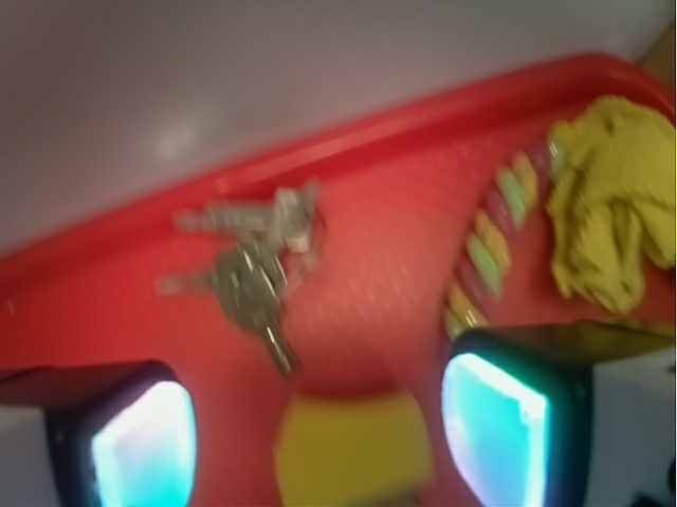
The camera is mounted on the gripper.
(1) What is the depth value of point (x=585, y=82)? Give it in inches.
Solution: about 5.9 in
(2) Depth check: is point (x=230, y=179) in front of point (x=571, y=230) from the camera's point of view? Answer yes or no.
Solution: no
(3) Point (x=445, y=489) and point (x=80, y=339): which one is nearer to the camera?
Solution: point (x=445, y=489)
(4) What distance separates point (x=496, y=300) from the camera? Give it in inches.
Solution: about 5.9 in
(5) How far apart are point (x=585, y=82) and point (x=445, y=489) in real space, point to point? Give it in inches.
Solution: about 7.6 in
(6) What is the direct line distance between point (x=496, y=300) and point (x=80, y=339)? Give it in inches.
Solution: about 7.9 in
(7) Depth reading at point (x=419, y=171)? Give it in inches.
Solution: about 6.4 in
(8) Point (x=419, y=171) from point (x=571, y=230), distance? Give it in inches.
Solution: about 2.7 in
